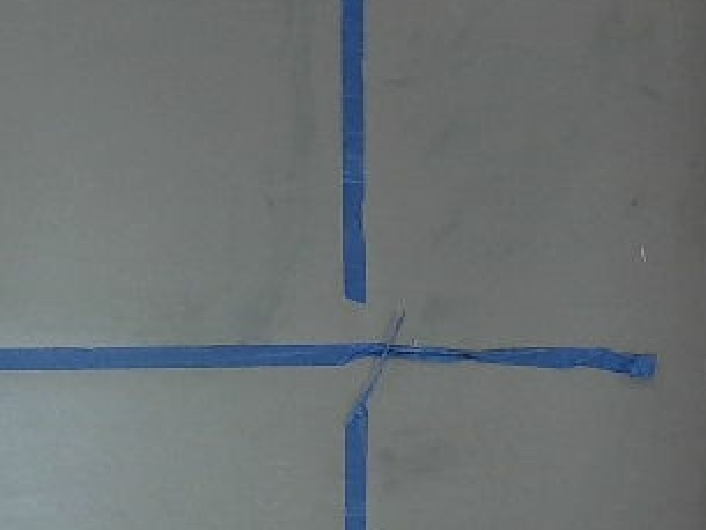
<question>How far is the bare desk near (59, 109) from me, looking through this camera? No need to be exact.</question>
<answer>Estimated at 0.46 m.</answer>
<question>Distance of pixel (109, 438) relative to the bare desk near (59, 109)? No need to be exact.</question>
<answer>Straight line: 0.14 m.</answer>
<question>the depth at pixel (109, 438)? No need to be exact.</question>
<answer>About 0.47 m from the camera.</answer>
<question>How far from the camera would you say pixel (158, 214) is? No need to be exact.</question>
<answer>Its depth is about 0.46 m.</answer>
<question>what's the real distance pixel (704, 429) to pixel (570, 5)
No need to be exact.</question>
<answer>I'd say 0.20 m.</answer>
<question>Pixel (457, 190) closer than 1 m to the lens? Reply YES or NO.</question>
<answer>YES</answer>
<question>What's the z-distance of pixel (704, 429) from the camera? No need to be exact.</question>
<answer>About 0.48 m.</answer>
